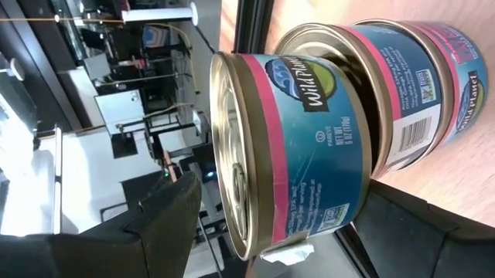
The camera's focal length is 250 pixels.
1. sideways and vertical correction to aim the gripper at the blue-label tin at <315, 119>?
right by 0.4 inches, up by 1.4 inches
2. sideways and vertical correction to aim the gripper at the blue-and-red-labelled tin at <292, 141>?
right by 0.1 inches, up by 1.1 inches
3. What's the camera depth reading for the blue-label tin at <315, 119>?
3.2 inches
